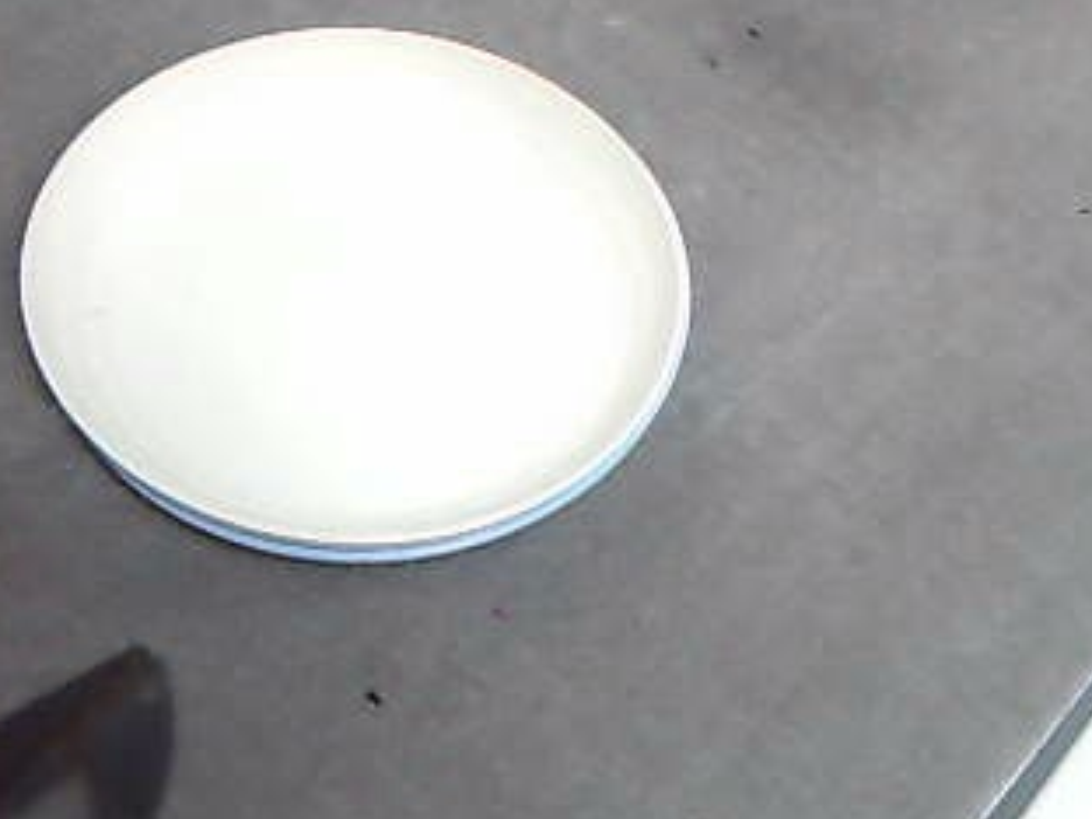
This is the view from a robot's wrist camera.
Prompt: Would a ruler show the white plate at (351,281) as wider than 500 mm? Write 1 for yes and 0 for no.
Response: 0

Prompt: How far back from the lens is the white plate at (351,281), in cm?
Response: 52.9 cm

